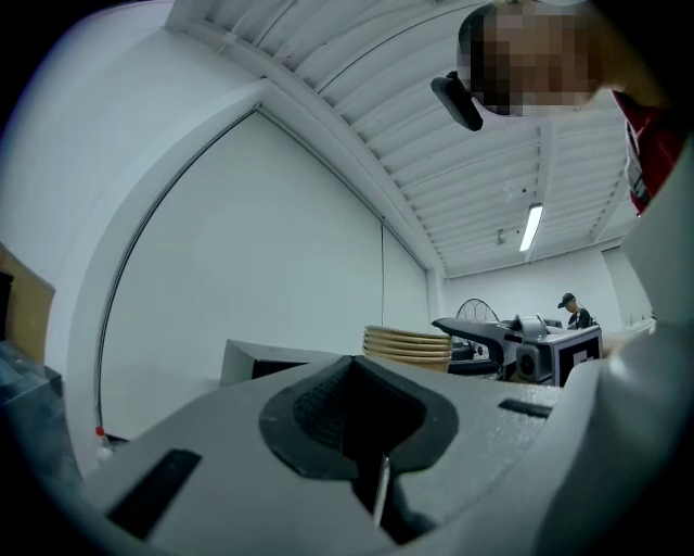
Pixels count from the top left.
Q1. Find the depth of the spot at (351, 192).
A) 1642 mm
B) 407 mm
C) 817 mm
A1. A

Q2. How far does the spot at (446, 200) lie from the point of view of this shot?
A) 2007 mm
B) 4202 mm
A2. A

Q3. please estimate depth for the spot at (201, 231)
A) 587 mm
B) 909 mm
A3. A

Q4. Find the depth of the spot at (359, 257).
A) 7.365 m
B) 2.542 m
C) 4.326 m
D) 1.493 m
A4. D

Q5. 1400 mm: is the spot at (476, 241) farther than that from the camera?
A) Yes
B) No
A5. A

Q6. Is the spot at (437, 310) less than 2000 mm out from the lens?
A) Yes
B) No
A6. B

